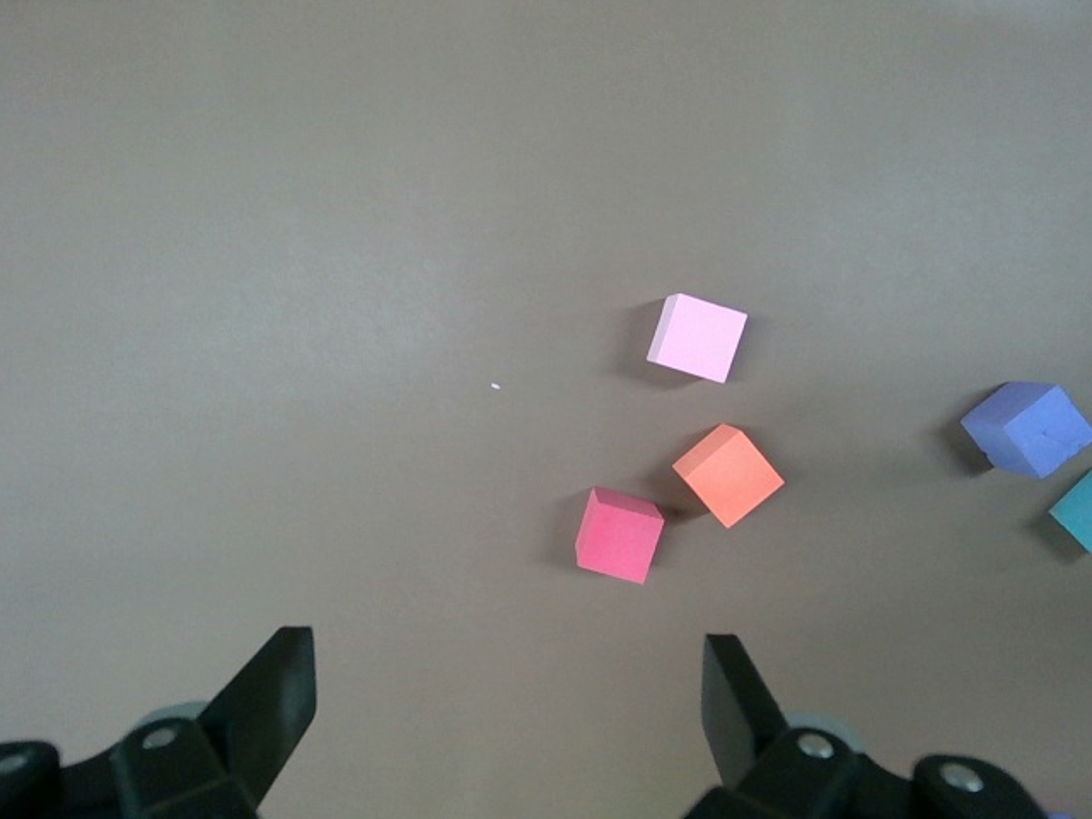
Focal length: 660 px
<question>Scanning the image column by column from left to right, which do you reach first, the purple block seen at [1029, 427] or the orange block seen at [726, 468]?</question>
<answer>the orange block</answer>
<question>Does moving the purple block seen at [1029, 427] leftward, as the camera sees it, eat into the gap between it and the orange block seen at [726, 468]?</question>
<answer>yes</answer>
